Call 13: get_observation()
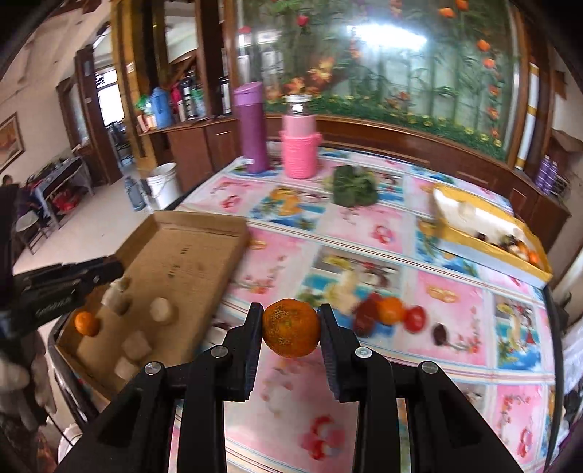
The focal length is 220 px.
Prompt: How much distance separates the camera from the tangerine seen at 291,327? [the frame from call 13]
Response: about 10.3 cm

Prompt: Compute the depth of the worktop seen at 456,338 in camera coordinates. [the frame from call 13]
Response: about 20.1 cm

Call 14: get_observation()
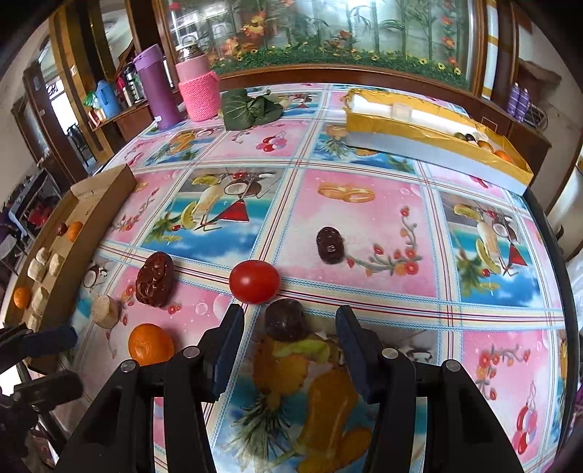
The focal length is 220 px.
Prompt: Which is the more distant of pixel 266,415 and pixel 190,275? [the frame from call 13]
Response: pixel 190,275

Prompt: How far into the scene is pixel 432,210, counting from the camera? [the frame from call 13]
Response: about 37.5 cm

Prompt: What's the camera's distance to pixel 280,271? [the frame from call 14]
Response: about 16.0 cm

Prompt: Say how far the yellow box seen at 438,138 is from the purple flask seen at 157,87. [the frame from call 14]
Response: about 53.4 cm

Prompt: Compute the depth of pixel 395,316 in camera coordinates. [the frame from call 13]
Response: about 21.4 cm

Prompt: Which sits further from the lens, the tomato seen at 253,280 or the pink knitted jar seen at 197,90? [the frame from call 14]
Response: the pink knitted jar

